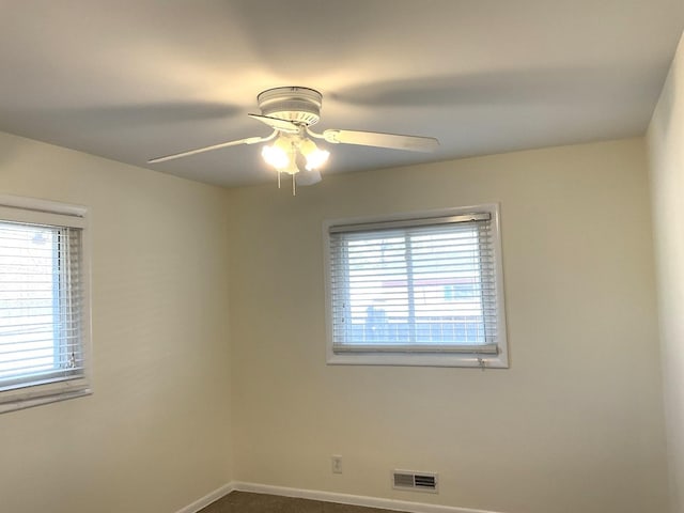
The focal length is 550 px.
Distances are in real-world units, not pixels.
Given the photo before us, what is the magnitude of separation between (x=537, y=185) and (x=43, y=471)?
3.13m

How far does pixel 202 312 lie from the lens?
397 centimetres

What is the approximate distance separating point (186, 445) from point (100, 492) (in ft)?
2.40

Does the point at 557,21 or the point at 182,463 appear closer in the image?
the point at 557,21

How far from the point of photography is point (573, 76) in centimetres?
221

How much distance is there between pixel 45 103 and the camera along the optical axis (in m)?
2.31

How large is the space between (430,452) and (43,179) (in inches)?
110

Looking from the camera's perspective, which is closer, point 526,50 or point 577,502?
point 526,50

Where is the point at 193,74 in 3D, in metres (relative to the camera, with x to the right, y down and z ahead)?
(-0.55, -0.68, 2.06)

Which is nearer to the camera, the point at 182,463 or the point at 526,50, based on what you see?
the point at 526,50

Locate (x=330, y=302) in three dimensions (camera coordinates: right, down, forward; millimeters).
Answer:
(-79, 327, 3904)

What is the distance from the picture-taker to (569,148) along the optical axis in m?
3.32

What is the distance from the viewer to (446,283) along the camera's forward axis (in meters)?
3.59

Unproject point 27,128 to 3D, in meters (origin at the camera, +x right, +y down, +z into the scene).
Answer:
(-1.50, -0.61, 2.64)

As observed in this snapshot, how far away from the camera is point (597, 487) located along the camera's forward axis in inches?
125

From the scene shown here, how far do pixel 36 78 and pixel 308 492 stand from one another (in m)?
3.08

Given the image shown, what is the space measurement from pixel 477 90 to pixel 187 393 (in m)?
2.71

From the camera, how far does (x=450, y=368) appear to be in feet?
11.6

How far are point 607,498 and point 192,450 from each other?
2.60m

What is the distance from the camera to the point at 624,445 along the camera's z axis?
315cm

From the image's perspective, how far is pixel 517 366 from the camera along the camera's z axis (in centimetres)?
338

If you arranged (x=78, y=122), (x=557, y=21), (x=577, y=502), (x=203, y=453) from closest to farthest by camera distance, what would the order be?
(x=557, y=21)
(x=78, y=122)
(x=577, y=502)
(x=203, y=453)

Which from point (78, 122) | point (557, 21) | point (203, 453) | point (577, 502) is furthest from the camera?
point (203, 453)
